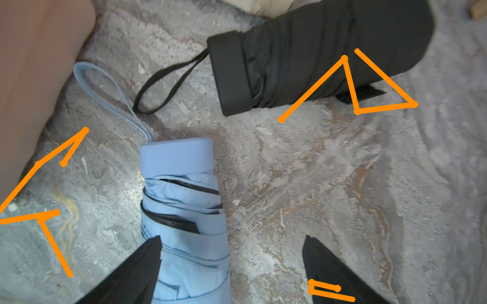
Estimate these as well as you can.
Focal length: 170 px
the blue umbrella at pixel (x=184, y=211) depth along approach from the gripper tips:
0.02 m
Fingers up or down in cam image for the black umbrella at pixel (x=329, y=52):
up
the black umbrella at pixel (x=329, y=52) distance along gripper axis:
0.07 m
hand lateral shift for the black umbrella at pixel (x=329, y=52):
0.07 m right
